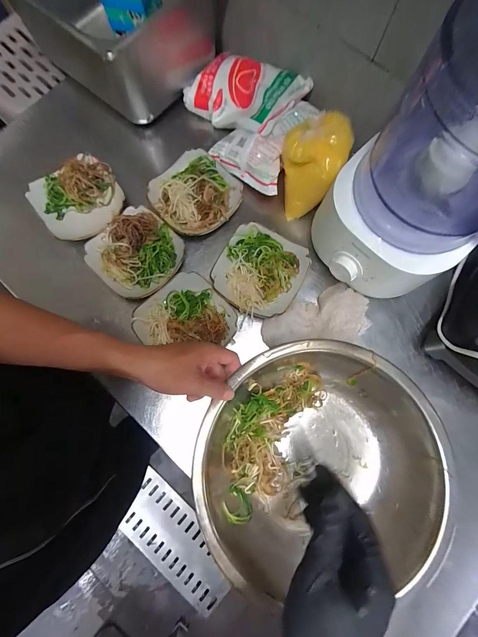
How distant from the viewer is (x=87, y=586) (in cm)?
111.9

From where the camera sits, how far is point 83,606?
1107 mm

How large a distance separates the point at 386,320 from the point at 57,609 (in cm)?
160.1

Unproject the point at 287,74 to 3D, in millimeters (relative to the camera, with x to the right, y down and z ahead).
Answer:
(84, -417, 490)

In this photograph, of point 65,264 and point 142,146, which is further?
point 142,146

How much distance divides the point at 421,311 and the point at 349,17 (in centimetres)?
45.0

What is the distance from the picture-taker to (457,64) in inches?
9.13

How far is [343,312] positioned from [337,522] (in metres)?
0.30

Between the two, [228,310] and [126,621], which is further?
[126,621]

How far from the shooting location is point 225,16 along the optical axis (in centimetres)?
51.0

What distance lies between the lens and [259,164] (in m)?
0.46

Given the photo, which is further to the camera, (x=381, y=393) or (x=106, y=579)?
(x=106, y=579)

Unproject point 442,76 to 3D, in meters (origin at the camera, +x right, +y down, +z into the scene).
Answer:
(0.171, -0.203, 0.240)

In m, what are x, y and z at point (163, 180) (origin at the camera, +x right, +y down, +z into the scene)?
(-0.127, -0.232, 0.481)

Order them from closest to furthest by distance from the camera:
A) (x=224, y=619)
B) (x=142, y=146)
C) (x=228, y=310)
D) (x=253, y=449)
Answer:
(x=253, y=449), (x=228, y=310), (x=142, y=146), (x=224, y=619)

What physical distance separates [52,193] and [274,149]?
1.232ft

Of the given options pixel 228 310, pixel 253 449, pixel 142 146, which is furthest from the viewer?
pixel 142 146

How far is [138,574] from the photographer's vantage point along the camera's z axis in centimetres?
112.0

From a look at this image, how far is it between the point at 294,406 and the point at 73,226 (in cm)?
47.1

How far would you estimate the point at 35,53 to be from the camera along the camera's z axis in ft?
2.10

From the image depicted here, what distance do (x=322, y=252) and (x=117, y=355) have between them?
0.33m

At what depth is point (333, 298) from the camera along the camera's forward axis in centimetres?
46.3

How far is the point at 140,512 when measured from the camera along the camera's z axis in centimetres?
115.7
